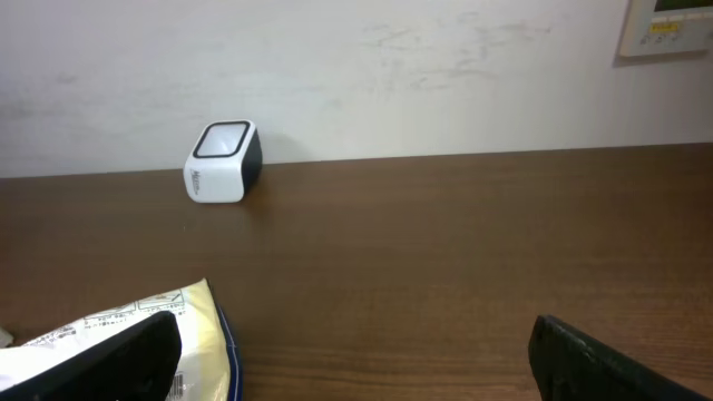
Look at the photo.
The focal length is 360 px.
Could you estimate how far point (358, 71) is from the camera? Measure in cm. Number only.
57.0
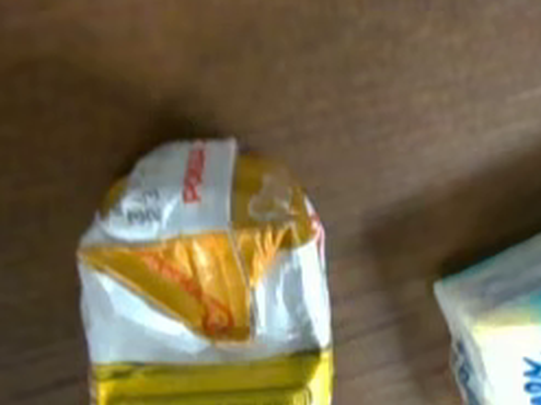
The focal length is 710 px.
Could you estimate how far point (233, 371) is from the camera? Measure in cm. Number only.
11.1
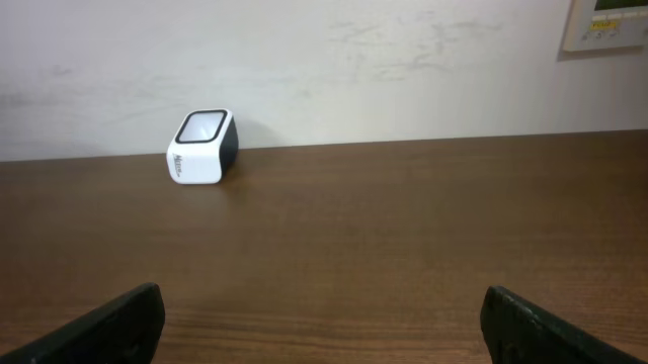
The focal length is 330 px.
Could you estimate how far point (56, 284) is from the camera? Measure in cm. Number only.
36.0
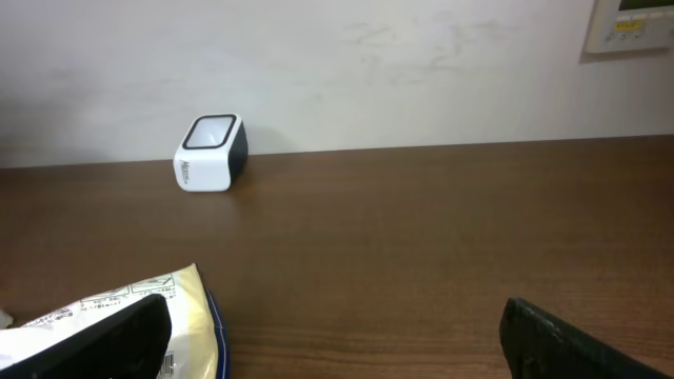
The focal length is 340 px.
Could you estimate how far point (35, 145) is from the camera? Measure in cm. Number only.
68.7
